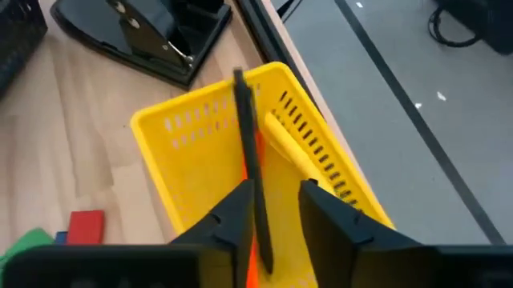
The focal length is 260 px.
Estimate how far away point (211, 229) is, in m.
0.065
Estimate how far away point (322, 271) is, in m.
0.080
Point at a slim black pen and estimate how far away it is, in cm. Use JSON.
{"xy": [249, 152], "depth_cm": 18.4}
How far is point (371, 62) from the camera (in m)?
1.420
